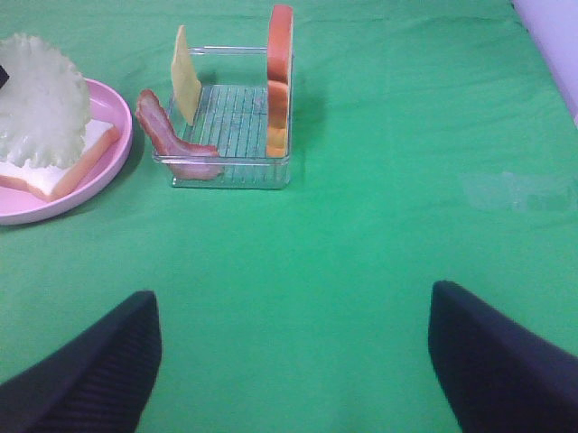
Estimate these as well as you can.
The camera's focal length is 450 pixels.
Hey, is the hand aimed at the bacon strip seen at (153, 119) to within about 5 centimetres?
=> No.
